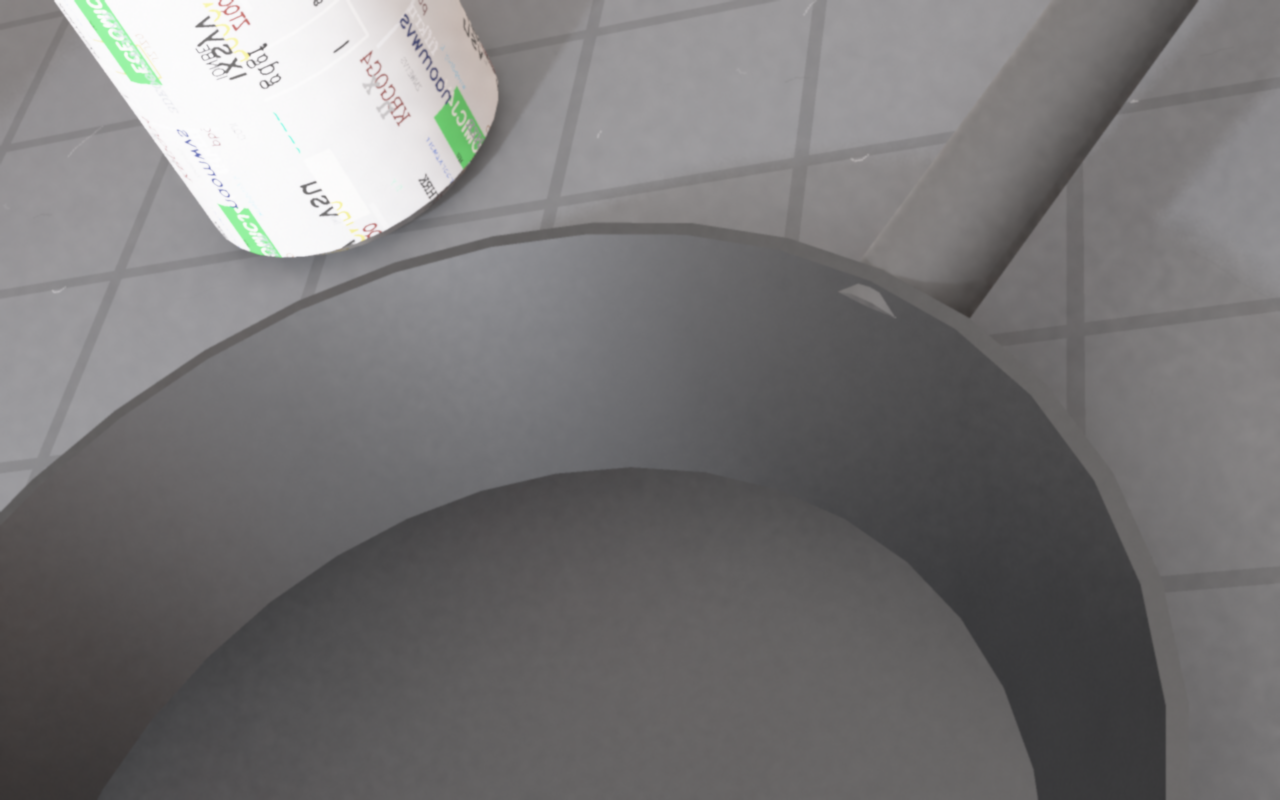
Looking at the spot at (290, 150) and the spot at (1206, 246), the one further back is the spot at (290, 150).
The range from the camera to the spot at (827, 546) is 0.35 meters.
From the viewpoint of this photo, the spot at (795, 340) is 0.35 meters away.
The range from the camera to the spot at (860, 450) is 0.35 meters.
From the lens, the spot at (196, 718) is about 0.38 meters away.
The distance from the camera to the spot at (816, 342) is 0.35 meters.
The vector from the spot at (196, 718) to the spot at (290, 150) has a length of 0.13 meters.
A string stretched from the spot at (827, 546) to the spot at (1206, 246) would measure 0.09 meters.
